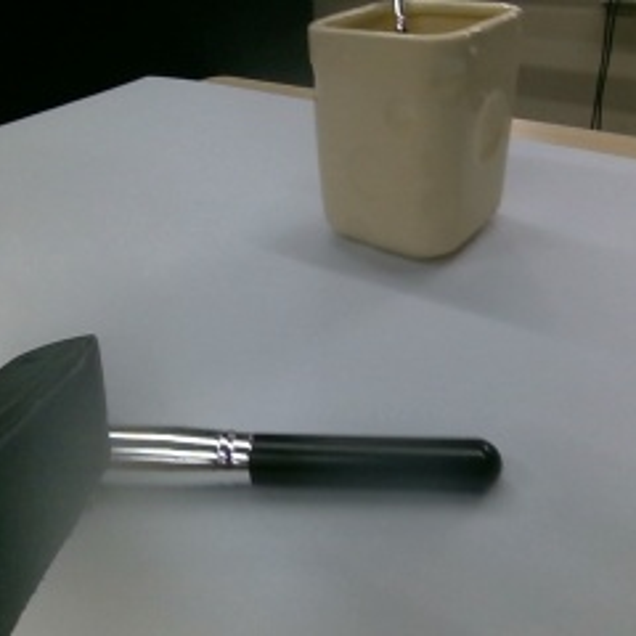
Query: If the arm carries something sideways from the cup to the glossy black handle, which direction does it move across the picture, left or right?
Result: Left
Query: Copying the photo's arrangement of the cup and the glossy black handle onto a shelf, which side would the glossy black handle occupy, left or right?
Result: Left
Query: With scissors working up from the picture's bottom, which of the cup or the glossy black handle do they reach first?
Result: The glossy black handle
